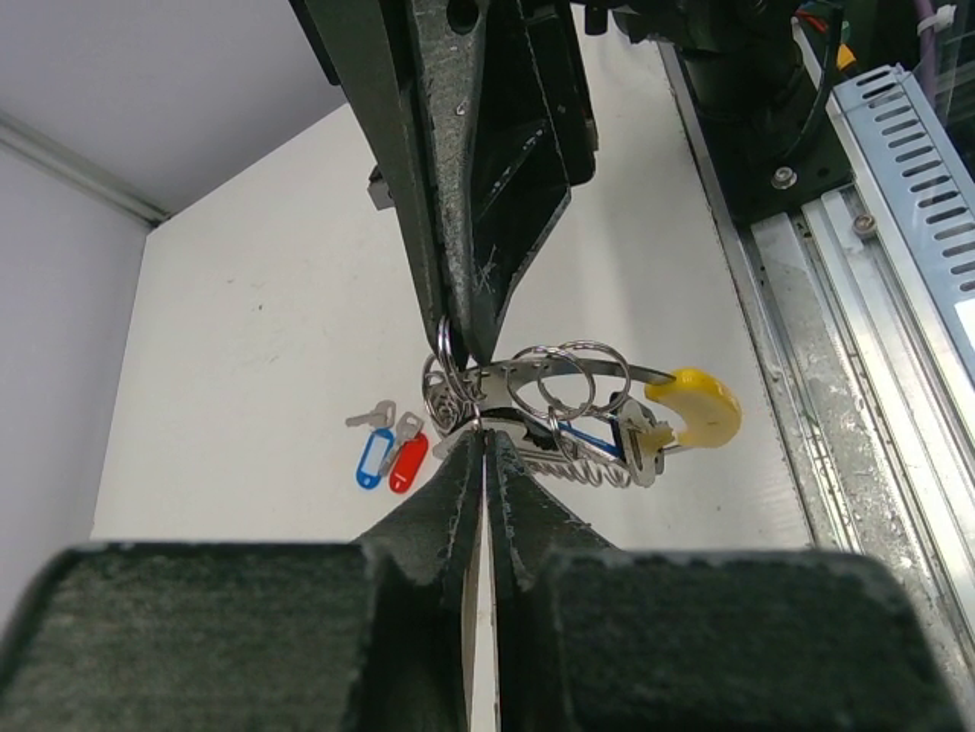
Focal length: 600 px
Question: Looking at this image, is the red tag to the left of the gripper?
Answer: yes

Question: If we want the gripper farther from the blue-tagged key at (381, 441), do we nudge it right or left?
Answer: right

